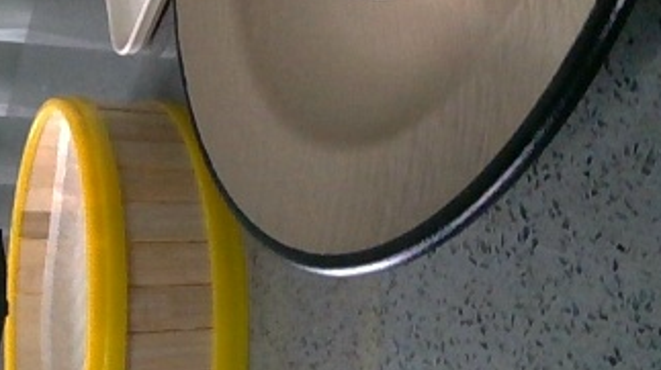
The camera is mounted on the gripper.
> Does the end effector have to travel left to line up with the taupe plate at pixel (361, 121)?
Nope.
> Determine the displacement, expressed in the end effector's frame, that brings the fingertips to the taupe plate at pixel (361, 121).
Right: 20 mm; down: 48 mm; forward: 100 mm.
